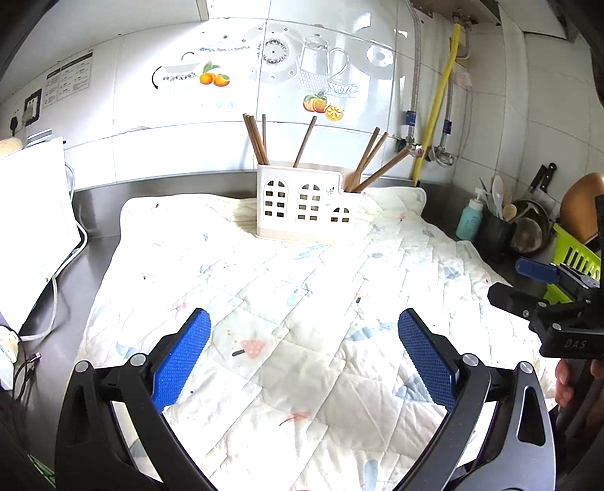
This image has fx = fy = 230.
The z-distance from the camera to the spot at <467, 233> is 0.551 m.
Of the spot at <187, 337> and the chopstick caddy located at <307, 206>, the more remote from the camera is the chopstick caddy located at <307, 206>.
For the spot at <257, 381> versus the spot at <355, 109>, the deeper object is the spot at <355, 109>.
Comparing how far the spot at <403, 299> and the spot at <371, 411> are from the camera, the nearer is the spot at <371, 411>.
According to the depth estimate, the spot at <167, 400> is 0.059 m from the camera.
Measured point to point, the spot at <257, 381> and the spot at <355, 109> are 0.558 m apart.
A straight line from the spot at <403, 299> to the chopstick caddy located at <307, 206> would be 0.228 m long.
